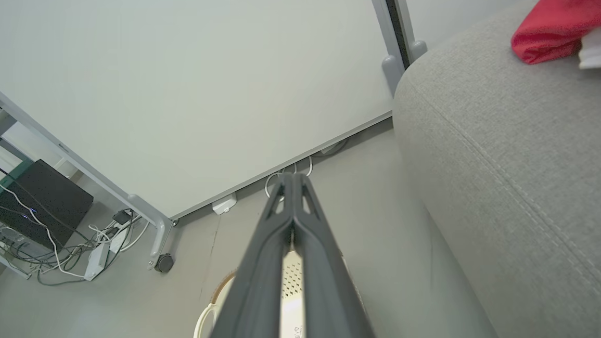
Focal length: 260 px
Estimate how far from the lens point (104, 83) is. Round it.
approximately 64 cm
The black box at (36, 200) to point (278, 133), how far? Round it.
approximately 171 cm
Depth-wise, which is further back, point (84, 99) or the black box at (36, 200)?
the black box at (36, 200)
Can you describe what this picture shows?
A tilted view past a dark gripper shows a grey floor with a large white panel on a metal frame, a grey upholstered seat with red fabric on it, and a tangle of cables beside a dark box.
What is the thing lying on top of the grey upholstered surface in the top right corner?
It looks like a piece of red fabric.
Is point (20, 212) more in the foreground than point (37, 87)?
no
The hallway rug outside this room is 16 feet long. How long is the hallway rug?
The hallway rug is 16 feet long.
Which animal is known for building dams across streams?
The beaver
